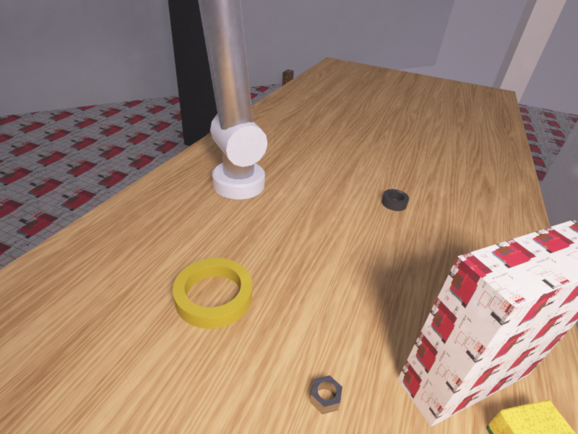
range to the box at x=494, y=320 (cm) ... 28.7
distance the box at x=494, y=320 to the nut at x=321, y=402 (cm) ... 19.9
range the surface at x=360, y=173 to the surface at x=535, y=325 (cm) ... 53.5
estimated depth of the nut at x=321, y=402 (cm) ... 38.6
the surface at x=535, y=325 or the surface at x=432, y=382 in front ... surface at x=535, y=325
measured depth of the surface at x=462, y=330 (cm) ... 32.0
